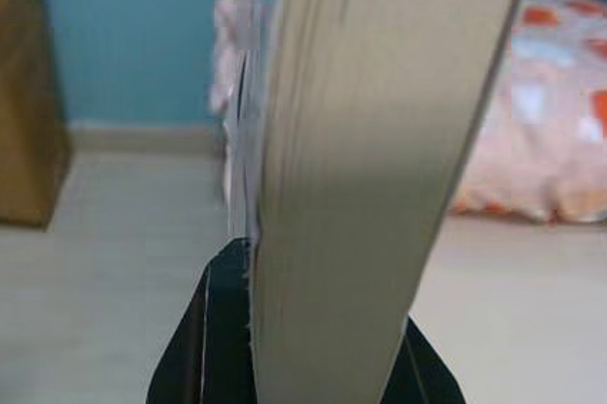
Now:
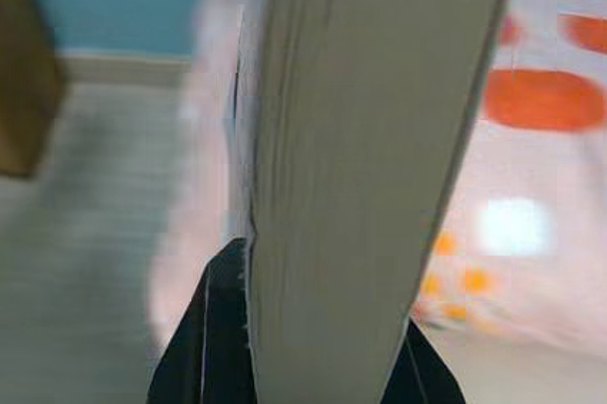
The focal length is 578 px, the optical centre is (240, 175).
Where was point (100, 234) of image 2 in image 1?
[115, 269]
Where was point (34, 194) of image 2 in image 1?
[49, 243]
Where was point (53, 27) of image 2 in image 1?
[67, 103]
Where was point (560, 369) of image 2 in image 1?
[507, 230]
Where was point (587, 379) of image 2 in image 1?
[525, 235]
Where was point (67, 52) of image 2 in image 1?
[77, 125]
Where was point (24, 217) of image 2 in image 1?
[45, 260]
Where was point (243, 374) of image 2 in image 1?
on the gripper
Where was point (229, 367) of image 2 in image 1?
on the gripper
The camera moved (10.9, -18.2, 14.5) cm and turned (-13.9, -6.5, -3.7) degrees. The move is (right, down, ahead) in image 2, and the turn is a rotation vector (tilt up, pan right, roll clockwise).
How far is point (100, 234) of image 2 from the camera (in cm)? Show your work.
Match in image 1: (115, 269)
Lens distortion: small
Corrected for the turn = (115, 269) rotated by (13.9, 6.5, 3.7) degrees = (182, 121)
Parallax in y = 121 - 234 = -113 px
Pixels from centre = 121 - 175 = -54 px
Depth = (focal length · move down - pixels from centre · move ahead) / parallax = (578 · (-18.2) - (-54) · 14.5) / (-113) = (-10519.6 - (-783)) / (-113) = -9736.6 / (-113) = 86.2 cm
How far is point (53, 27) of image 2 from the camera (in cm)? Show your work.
Match in image 1: (67, 103)
Lens distortion: small
Corrected for the turn = (67, 103) rotated by (13.9, 6.5, 3.7) degrees = (138, -52)
Parallax in x = 138 - 53 = 85 px
Pixels from centre = 138 - 240 = -102 px
Depth = (focal length · move right - pixels from centre · move ahead) / parallax = (578 · 10.9 - (-102) · 14.5) / 85 = (6300.2 - (-1479)) / 85 = 7779.2 / 85 = 91.5 cm
